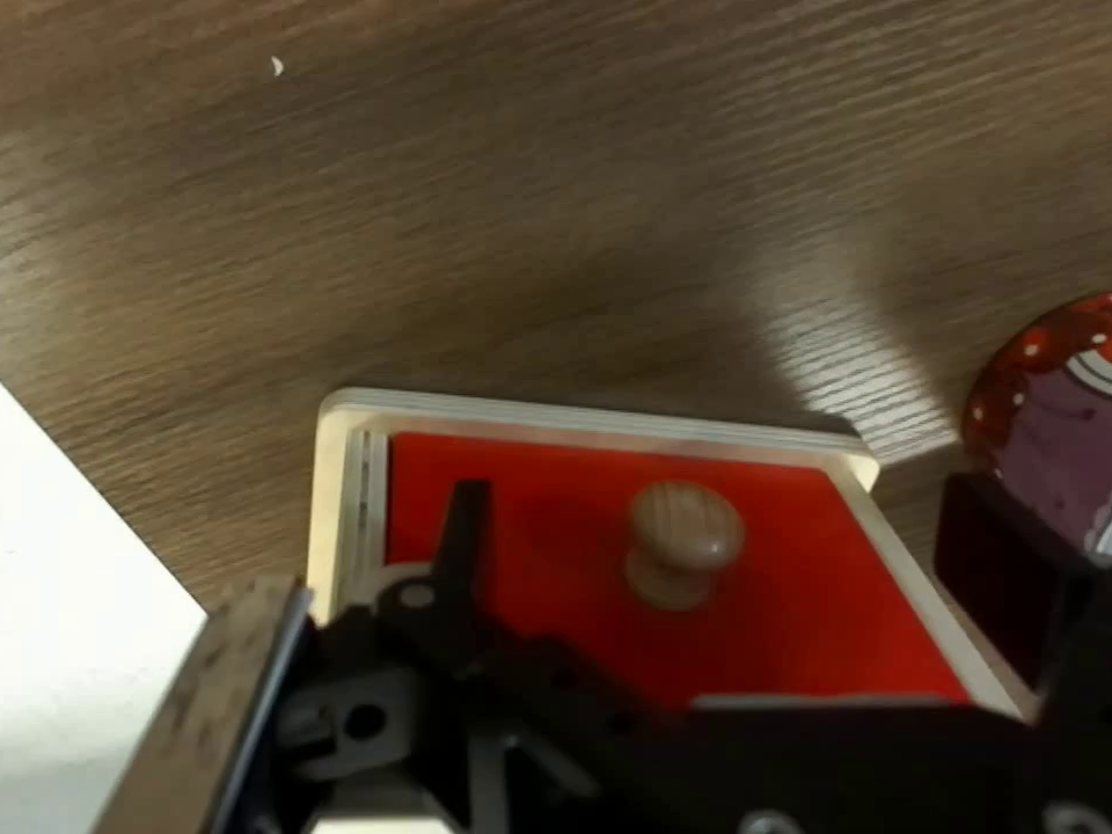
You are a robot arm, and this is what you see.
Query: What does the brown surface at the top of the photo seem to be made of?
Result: Wood or wood-look laminate
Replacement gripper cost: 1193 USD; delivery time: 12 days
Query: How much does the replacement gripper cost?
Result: 1193 USD
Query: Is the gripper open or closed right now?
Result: Open
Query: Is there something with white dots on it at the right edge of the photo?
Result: Yes
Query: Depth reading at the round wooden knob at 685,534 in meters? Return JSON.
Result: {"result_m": 0.165}
